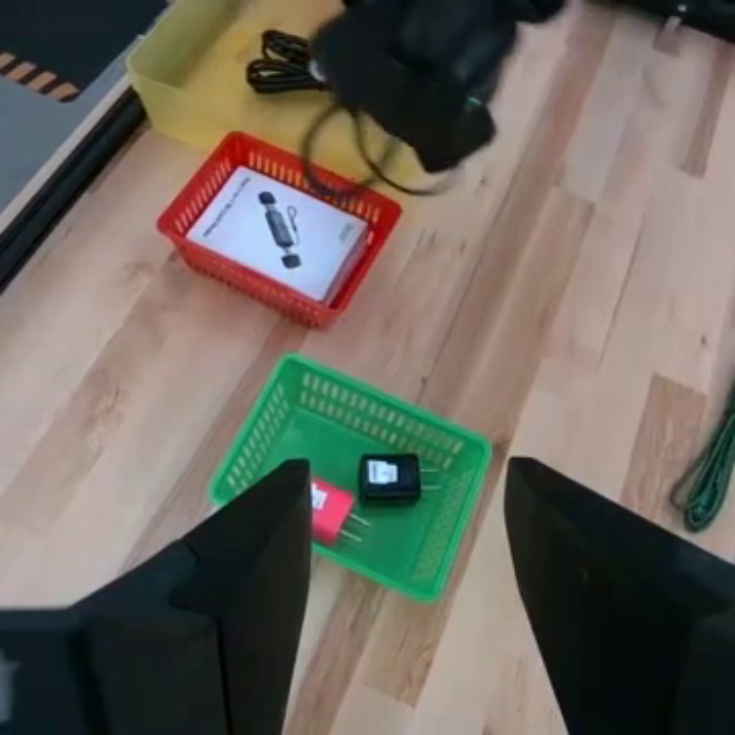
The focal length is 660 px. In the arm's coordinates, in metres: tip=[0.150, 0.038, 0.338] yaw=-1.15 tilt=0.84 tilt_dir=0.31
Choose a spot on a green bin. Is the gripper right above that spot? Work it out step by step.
Green bin: pixel (325, 419)
Where the gripper would land: (307, 661)
Offset right in the image ≈ 0.007 m
Offset up in the image ≈ 0.162 m
Image right, in the arm's axes = (cos(yaw), sin(yaw)) = (cos(-1.15), sin(-1.15)) = (0.408, -0.913)
Image up, in the arm's axes = (-sin(yaw), cos(yaw)) = (0.913, 0.408)
Move = offset right × image right + offset up × image up = 0.007 × (0.408, -0.913) + 0.162 × (0.913, 0.408) = (0.151, 0.060) m
Goal = tip + move = (0.150, 0.038) + (0.151, 0.060) = (0.301, 0.098) m
Length of the move = √(0.151² + 0.060²) = 0.162 m
Lined up (within 0.02 m)? 0.162 ≥ 0.02, so no
